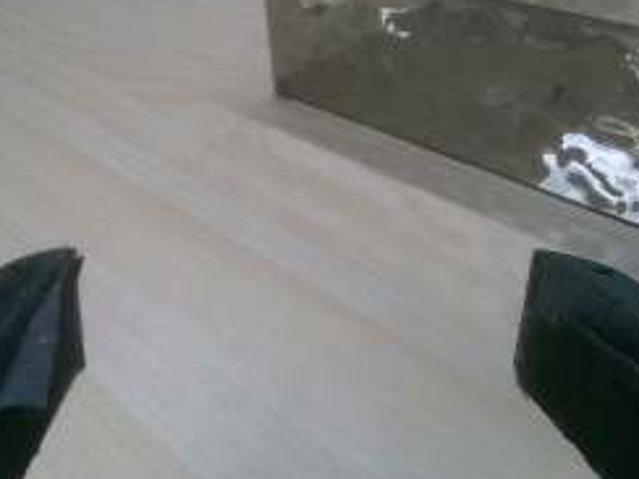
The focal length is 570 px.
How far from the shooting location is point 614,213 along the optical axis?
237mm

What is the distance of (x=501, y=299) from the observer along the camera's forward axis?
21.6cm

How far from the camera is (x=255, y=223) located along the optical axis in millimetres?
246

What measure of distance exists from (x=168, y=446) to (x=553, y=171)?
0.181 m

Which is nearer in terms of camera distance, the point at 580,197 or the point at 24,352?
the point at 24,352

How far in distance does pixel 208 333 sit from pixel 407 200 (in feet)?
0.346

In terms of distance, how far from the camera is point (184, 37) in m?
0.374

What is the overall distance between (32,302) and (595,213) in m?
0.228

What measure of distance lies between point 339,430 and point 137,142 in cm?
18.7

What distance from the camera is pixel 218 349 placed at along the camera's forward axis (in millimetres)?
201

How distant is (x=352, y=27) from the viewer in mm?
255

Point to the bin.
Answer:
(530,69)

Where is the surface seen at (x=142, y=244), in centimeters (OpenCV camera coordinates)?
(-7.7, 0.2, 23.9)

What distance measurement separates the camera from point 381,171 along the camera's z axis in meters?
0.269

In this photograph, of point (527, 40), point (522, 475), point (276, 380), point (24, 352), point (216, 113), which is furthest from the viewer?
point (216, 113)

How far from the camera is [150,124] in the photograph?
30.3 centimetres

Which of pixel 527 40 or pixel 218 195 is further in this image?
pixel 218 195

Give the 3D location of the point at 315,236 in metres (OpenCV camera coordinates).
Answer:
(-0.003, -0.001, 0.240)
